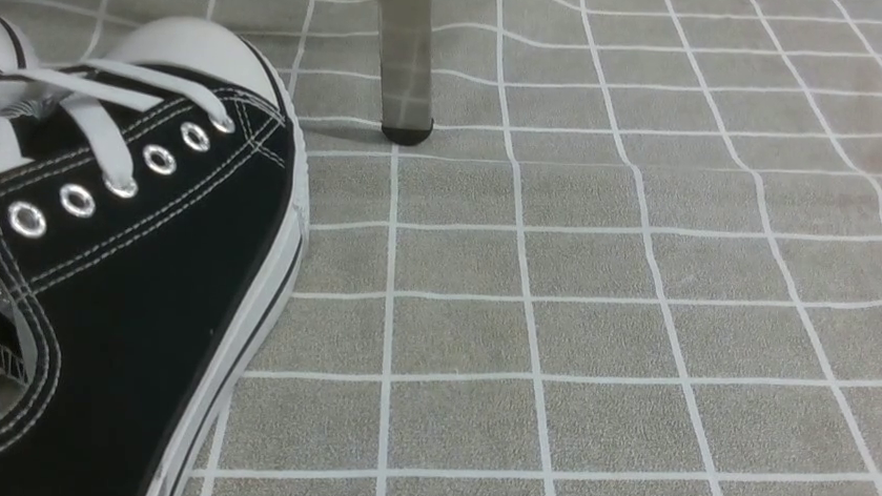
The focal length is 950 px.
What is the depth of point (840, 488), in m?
0.286
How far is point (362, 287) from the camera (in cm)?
35.2
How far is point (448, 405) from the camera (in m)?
0.308
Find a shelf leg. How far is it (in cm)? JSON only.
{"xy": [404, 59], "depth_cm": 41.4}
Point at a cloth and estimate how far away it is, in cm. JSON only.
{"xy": [613, 342], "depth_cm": 33.2}
